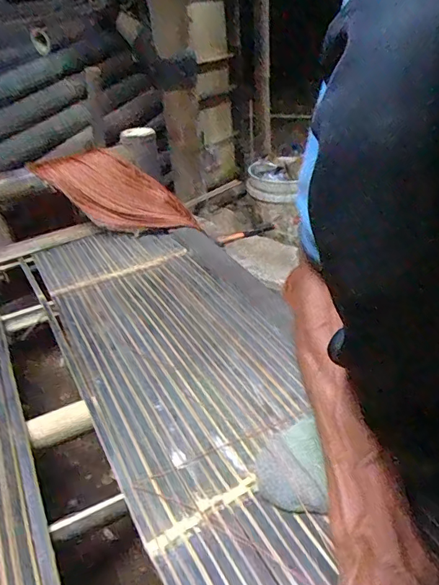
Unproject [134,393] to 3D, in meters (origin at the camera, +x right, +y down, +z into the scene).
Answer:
(-0.104, 0.124, 0.550)

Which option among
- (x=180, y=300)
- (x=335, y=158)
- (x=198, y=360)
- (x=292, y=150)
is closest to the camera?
(x=335, y=158)

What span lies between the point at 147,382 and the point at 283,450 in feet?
0.658

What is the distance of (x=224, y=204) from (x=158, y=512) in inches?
59.81

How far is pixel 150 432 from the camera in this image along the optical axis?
0.500 meters

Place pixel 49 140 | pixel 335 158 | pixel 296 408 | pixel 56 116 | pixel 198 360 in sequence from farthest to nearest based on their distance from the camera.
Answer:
pixel 49 140
pixel 56 116
pixel 198 360
pixel 296 408
pixel 335 158

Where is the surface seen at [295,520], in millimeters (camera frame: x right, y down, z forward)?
(69, 207, 408)

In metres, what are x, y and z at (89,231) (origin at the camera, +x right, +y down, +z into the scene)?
(-0.272, -0.128, 0.940)

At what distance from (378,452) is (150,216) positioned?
72.6 centimetres

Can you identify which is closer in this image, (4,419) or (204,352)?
(4,419)

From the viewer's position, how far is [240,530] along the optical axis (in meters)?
0.401

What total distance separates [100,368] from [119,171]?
1.689 feet

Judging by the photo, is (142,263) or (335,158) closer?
(335,158)

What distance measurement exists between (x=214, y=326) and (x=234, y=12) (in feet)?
6.644

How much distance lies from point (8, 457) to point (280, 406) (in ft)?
0.989

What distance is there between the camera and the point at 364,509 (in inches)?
11.51

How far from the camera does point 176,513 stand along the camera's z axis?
0.419 metres

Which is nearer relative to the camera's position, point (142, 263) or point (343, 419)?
point (343, 419)

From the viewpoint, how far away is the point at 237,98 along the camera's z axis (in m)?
2.639

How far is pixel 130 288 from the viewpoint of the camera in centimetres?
74.9

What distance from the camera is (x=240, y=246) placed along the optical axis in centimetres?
142.8

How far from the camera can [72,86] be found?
1.177m

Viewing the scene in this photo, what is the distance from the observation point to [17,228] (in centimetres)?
100.5
